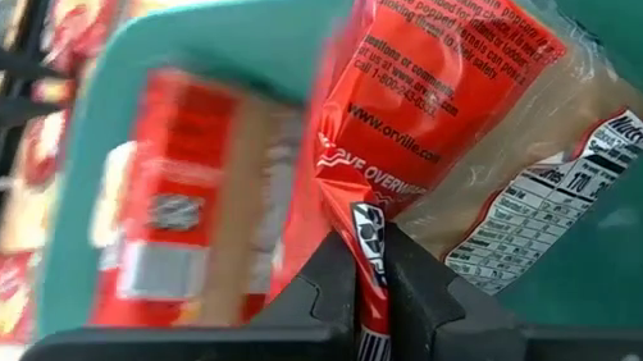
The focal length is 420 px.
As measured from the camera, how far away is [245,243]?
0.224 meters

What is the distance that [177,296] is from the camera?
202 millimetres

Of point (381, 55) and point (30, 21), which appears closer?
point (381, 55)

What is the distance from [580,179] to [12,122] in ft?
1.141

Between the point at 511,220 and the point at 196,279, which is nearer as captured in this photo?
the point at 511,220

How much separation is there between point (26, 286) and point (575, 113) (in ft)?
1.842

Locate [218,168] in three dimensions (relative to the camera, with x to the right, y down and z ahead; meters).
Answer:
(-0.054, -0.007, 0.221)

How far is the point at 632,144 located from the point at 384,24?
0.075m

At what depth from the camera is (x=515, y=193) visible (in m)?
0.113

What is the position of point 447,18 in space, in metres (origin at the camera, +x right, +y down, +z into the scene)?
(0.028, -0.036, 0.091)

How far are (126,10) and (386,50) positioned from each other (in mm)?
454

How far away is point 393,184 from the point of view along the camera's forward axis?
0.099m

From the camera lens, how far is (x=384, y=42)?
0.300 ft

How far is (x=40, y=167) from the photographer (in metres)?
0.510

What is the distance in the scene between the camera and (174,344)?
3.5 cm

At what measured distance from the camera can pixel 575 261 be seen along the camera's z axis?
7.99 inches

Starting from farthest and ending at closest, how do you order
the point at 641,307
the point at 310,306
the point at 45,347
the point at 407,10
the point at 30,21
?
the point at 30,21 > the point at 641,307 > the point at 407,10 > the point at 310,306 > the point at 45,347

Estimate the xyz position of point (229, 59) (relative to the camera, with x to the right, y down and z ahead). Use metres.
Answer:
(-0.048, -0.064, 0.218)

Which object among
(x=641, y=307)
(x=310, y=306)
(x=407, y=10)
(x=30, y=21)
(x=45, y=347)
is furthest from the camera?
(x=30, y=21)

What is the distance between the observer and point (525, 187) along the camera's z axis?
0.368 ft

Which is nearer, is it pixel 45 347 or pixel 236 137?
pixel 45 347

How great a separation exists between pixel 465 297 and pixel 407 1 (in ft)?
0.208

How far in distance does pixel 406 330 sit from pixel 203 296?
0.506ft
